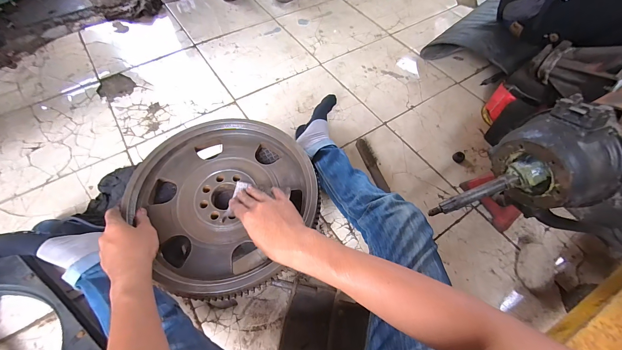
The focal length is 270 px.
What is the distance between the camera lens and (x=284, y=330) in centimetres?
62.2

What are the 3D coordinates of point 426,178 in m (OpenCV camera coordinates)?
(0.371, 0.010, 0.870)

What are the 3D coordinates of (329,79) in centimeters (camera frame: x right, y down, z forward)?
(7.6, -38.3, 109.0)

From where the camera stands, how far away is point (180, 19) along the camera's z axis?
4.135ft

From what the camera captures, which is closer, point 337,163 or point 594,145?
point 594,145

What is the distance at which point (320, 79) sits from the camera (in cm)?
108.9

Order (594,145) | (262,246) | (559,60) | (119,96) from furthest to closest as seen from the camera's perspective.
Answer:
(119,96) > (559,60) > (594,145) > (262,246)

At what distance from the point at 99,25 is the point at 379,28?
128.3cm

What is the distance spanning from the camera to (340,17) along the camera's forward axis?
131.1 centimetres

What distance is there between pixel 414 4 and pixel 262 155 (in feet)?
4.358

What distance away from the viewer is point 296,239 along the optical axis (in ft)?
1.124

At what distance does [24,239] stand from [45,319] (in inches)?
7.97

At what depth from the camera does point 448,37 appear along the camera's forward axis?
1110mm

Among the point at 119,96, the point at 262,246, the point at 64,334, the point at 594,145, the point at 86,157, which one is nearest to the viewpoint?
the point at 262,246

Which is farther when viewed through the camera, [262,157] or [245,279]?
[262,157]

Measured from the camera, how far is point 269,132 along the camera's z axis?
0.516 metres

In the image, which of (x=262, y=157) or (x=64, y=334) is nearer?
(x=262, y=157)

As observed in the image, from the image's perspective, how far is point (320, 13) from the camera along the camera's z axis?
1.328m

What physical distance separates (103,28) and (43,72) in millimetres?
312

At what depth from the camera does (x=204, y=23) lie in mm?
1265

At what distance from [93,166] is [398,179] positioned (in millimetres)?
986

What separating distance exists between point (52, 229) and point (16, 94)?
28.14 inches

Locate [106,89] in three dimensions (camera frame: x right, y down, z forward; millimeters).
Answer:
(-795, -332, 1050)
